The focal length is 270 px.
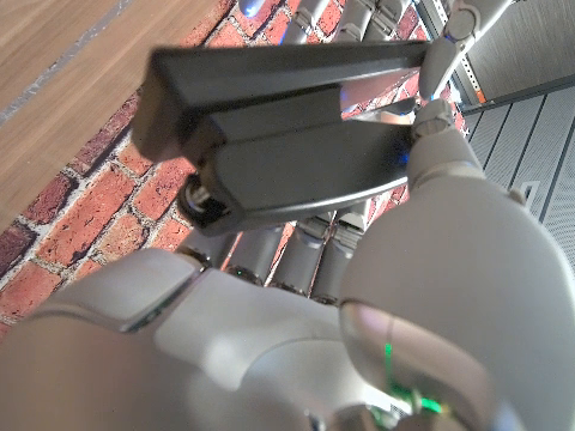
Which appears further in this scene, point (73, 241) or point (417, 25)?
point (417, 25)

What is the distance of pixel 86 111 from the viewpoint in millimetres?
423

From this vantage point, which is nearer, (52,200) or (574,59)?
(52,200)

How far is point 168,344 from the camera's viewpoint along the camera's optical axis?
0.06m

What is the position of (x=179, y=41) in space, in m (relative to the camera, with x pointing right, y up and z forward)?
(-0.216, 0.325, 0.571)

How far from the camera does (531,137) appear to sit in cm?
154.3

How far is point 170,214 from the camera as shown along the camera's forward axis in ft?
1.90

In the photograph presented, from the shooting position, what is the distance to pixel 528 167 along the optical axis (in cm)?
144.9

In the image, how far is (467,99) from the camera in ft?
6.62

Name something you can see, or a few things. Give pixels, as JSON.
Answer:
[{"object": "stapler", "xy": [282, 133]}]

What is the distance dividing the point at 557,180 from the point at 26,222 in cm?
203.8

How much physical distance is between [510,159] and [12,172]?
2.12 metres

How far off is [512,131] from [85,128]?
2210mm

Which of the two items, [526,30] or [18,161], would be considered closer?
[18,161]

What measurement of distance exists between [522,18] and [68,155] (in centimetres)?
223.0

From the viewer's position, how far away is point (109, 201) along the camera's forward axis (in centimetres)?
53.7

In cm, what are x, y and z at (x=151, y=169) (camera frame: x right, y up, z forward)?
(-27.0, 8.5, 56.3)

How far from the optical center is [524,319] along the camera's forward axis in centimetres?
4.3
